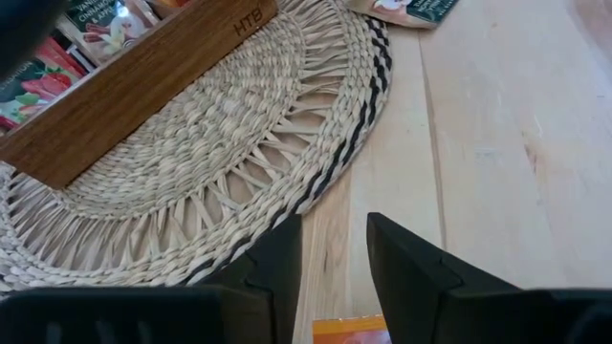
Input: Is the wooden three-compartment tray at pixel (67,137) lost if only the right half of the frame is kept?
a. yes
b. no
Output: a
Input: Would a sideways shift to the camera's left take the gripper toward or away from the red strawberry tea sachet at pixel (48,75)?
a. toward
b. away from
Output: a
